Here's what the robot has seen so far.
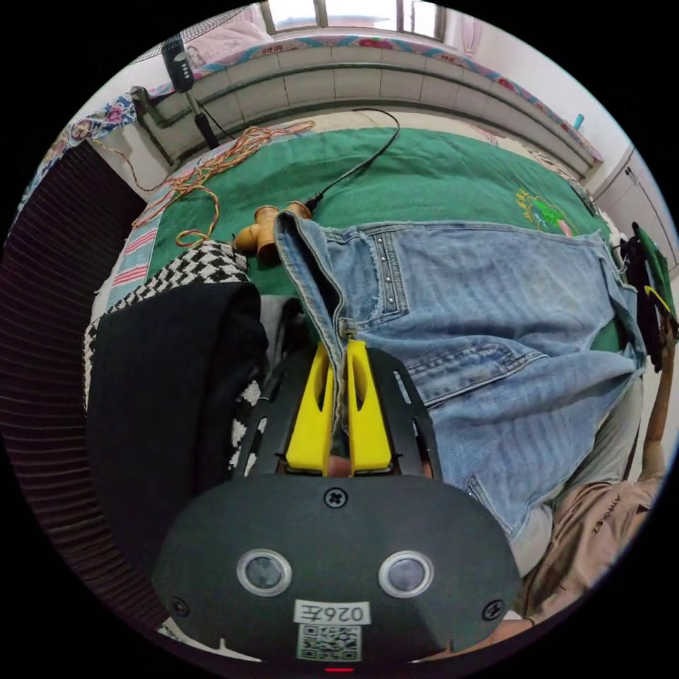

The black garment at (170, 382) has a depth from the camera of 10.4 centimeters.
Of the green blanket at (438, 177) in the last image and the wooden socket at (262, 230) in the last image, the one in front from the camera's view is the wooden socket.
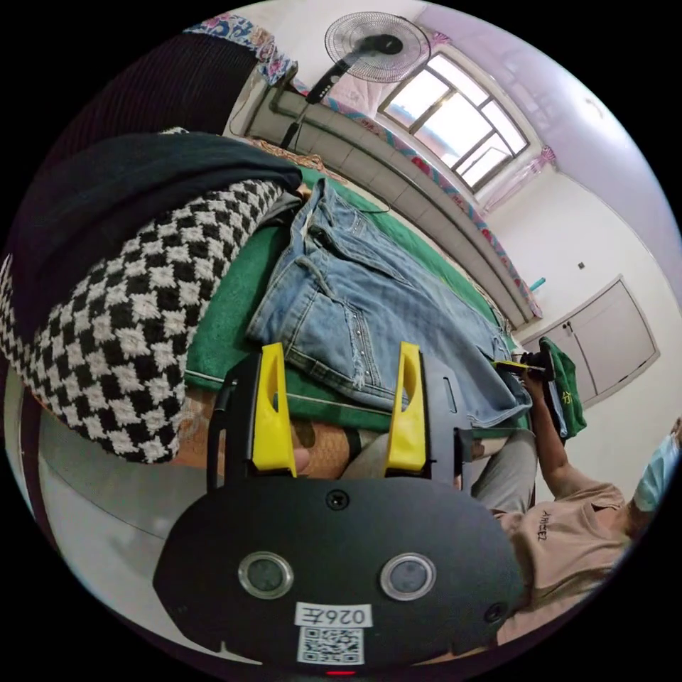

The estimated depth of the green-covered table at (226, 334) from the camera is 20.5 centimeters.
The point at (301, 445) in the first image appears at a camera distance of 6.7 centimeters.
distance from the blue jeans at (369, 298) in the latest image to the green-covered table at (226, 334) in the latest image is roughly 24.0 centimeters
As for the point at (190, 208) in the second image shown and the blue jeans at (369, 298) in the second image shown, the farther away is the blue jeans at (369, 298) in the second image shown.
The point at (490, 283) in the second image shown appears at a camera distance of 168.1 centimeters.
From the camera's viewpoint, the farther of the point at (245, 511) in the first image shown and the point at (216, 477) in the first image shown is the point at (216, 477) in the first image shown.
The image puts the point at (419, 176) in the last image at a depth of 100.9 centimeters.
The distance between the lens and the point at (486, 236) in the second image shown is 127.2 centimeters.
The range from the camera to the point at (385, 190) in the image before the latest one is 27.1 centimeters.
